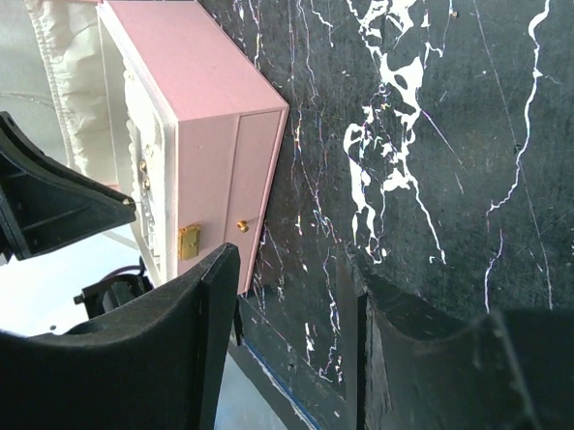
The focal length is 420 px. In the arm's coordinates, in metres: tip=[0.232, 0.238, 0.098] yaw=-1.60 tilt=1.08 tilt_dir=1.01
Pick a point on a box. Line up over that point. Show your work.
Box: at (144, 128)
Where the gripper would land: (447, 201)
Offset right in the image ≈ -0.184 m
Offset up in the image ≈ 0.009 m
Image right, in the arm's axes = (cos(yaw), sin(yaw)) = (cos(-1.60), sin(-1.60)) = (-0.029, -1.000)
Image up, in the arm's axes = (-sin(yaw), cos(yaw)) = (1.000, -0.029)
Move = offset right · image right + offset up · image up = -0.184 · (-0.029, -1.000) + 0.009 · (1.000, -0.029) = (0.014, 0.184) m
New position = tip + move = (0.232, 0.238) + (0.014, 0.184) = (0.246, 0.422) m
Length of the move = √(0.014² + 0.184²) = 0.185 m
Lined up before moving (within 0.02 m)? 0.185 ≥ 0.02, so no
